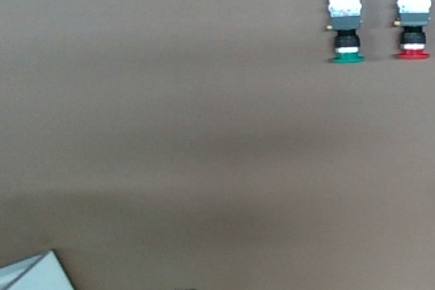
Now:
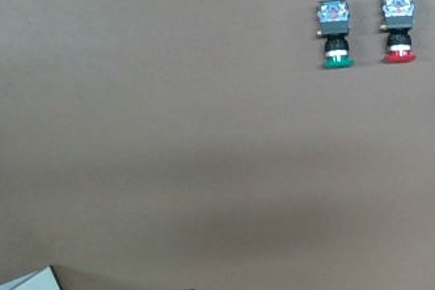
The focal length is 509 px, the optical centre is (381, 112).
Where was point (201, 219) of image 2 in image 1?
[204, 209]
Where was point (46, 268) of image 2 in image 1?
[49, 253]
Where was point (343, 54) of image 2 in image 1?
[354, 51]
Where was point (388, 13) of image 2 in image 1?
[403, 10]
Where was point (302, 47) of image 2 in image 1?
[310, 40]
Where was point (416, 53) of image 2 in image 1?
[429, 50]
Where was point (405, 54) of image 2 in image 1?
[418, 53]
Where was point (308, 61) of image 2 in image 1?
[316, 53]
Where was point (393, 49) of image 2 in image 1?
[406, 47]
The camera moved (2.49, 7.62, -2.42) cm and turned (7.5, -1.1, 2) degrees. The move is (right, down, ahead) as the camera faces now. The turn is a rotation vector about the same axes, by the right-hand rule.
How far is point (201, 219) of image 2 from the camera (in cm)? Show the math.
In image 1: (204, 209)
Lens distortion: small
With the camera's turn undone = (204, 209) rotated by (-7.5, 1.1, -2) degrees = (214, 286)
Parallax in y = 286 − 219 = 67 px
Pixels from centre = 286 − 112 = 174 px
Depth = (focal length × move down − pixels from centre × move ahead) / parallax = (509 × 7.62 − 174 × (-2.42)) / 67 = (3878.58 − (-421.08)) / 67 = 4299.66 / 67 = 64.2 cm
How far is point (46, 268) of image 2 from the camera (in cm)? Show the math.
In image 1: (49, 253)
Lens distortion: too large to triangulate
Depth by eye ≈ 64.6 cm
